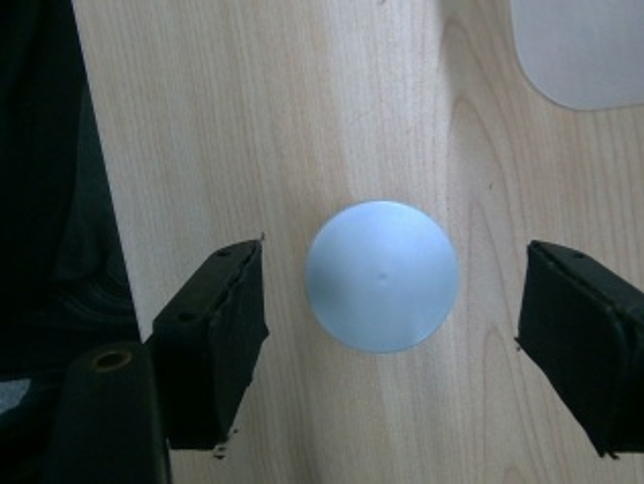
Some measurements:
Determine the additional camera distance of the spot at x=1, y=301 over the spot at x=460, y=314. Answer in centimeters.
10.1
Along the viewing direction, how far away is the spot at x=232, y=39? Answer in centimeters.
16.3
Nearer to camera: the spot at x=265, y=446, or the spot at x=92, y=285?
spot at x=265, y=446
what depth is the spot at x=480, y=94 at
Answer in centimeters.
16.1
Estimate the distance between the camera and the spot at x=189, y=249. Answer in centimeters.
17.0
